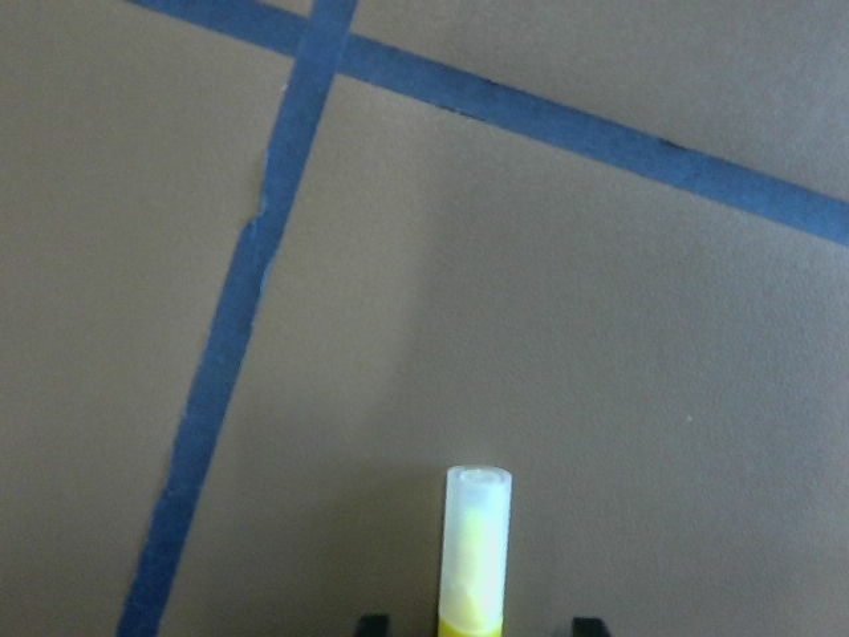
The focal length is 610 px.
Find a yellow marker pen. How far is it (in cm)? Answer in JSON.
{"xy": [479, 490], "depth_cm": 14.9}
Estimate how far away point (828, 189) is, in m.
0.155
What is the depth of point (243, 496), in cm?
15.5
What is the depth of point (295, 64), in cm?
15.0
